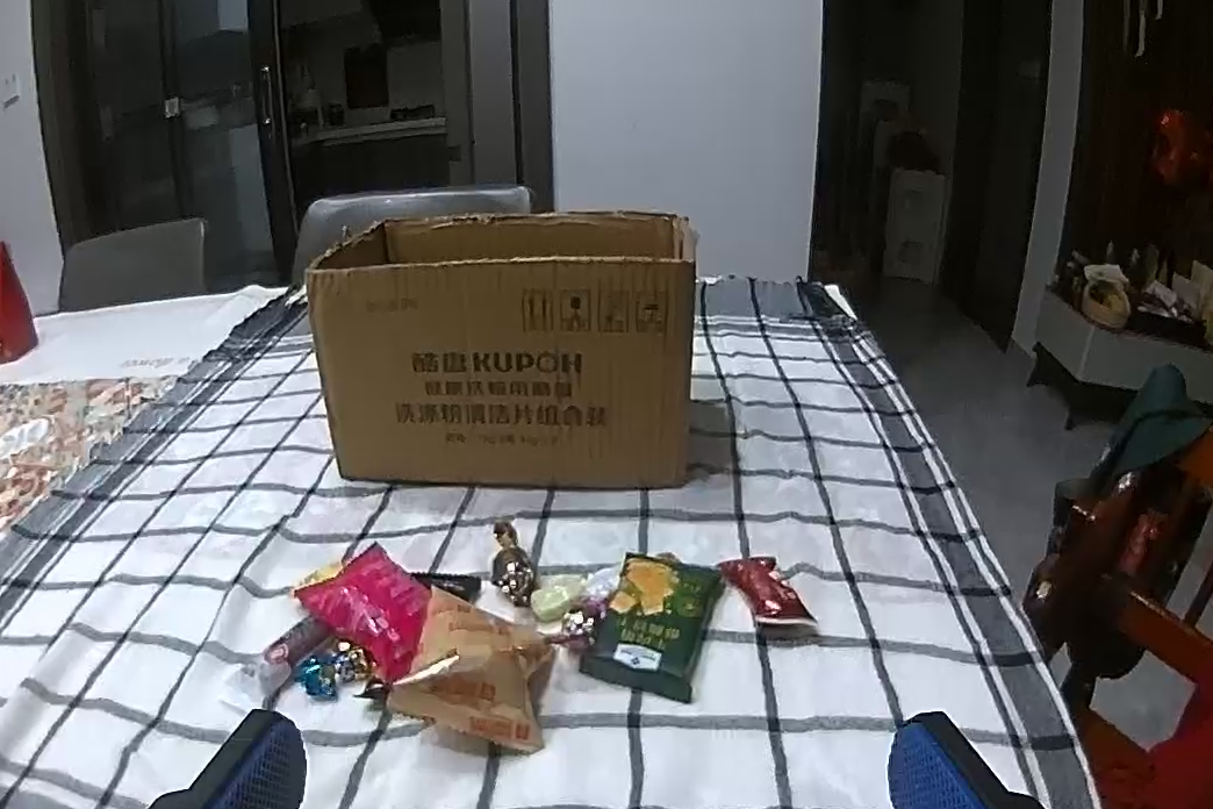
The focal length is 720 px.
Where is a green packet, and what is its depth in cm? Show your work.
Location: (654, 622)
Edges: (606, 610), (703, 636)
Apparent size = sqrt((703 - 606)^2 + (636 - 610)^2) = 100 px
True size: about 4.8 cm
Distance = focal length * true size / apparent size = 720 * 4.8 / 100 = 34.6 cm
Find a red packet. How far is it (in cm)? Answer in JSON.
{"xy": [770, 595], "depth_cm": 34.9}
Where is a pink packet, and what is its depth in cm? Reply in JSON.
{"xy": [370, 601], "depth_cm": 32.3}
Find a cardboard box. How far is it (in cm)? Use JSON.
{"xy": [480, 349], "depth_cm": 40.4}
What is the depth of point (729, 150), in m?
1.426
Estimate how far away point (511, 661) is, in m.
0.294
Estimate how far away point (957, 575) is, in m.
0.379
